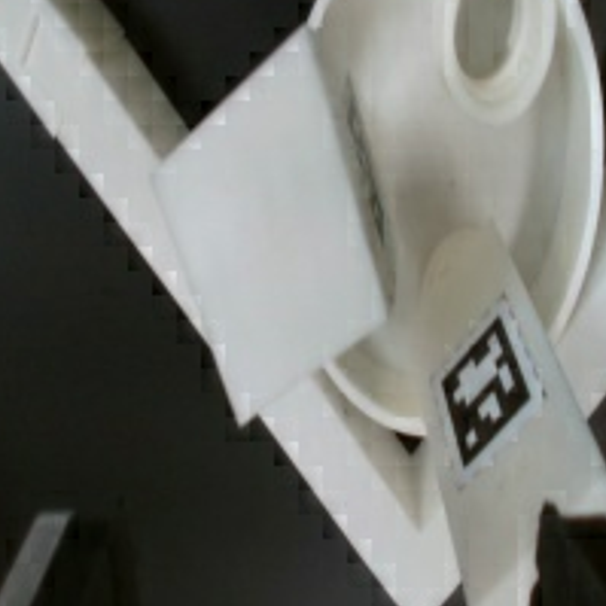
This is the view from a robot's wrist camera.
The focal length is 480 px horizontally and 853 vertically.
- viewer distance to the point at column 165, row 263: 16.6 centimeters
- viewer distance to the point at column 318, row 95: 8.7 centimeters
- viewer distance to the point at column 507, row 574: 11.2 centimeters
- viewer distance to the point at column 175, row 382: 21.1 centimeters
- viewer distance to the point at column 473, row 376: 14.0 centimeters
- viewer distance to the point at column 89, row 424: 21.9 centimeters
